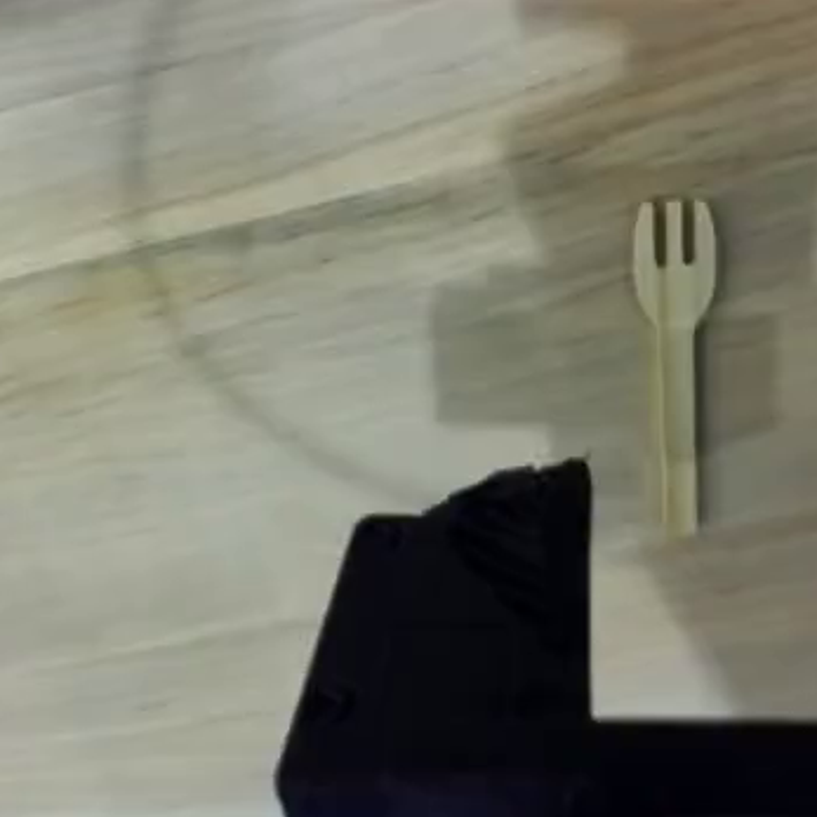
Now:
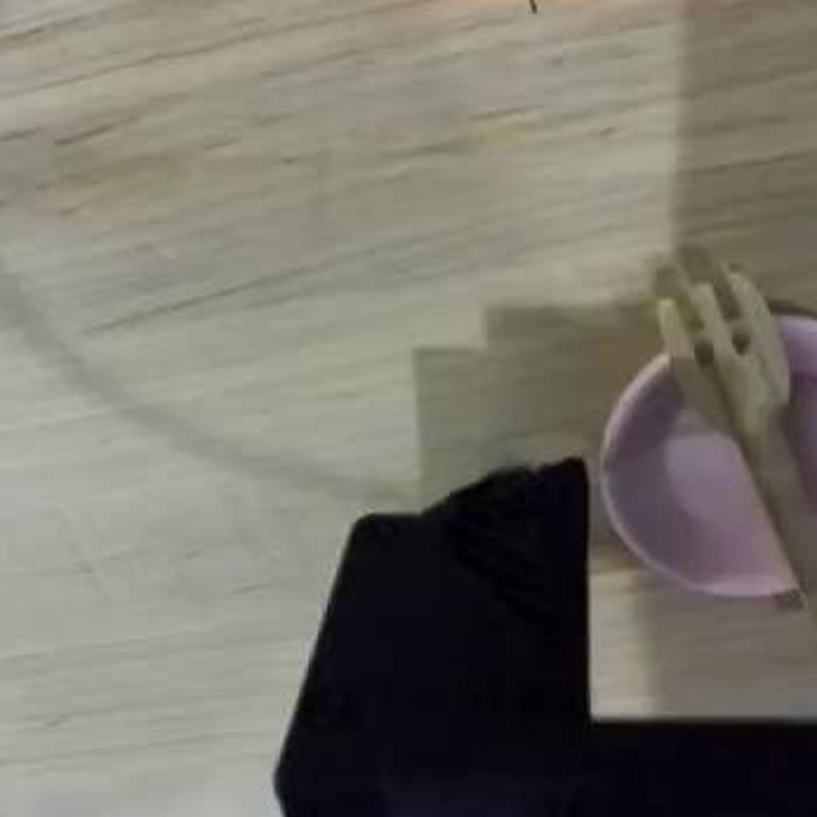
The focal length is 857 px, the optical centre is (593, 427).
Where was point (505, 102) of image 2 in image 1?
out of view
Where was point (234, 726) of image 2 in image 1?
[606, 641]
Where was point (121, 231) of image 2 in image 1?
[584, 226]
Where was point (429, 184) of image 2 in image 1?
out of view
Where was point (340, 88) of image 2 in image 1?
[761, 107]
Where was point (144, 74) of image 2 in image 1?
[620, 106]
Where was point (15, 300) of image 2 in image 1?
[496, 285]
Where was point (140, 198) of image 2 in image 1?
[602, 200]
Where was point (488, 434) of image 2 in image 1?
out of view
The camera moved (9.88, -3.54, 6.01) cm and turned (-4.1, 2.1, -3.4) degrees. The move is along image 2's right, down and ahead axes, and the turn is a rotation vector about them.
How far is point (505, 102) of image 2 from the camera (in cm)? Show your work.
In image 1: out of view, so can't triangulate
Depth ≈ 18.4 cm
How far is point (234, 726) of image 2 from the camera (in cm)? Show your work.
In image 1: (606, 641)
Lens distortion: small
Corrected for the turn = (606, 641) rotated by (4.1, -2.1, 3.4) degrees = (564, 576)
Parallax in x = 564 - 234 = 330 px
Pixels from centre = 564 - 593 = -29 px
Depth = (focal length * move right - pixels from centre * move ahead) / parallax = (857 * 9.88 - (-29) * 6.01) / 330 = (8467.16 - (-174.29)) / 330 = 8641.45 / 330 = 26.2 cm
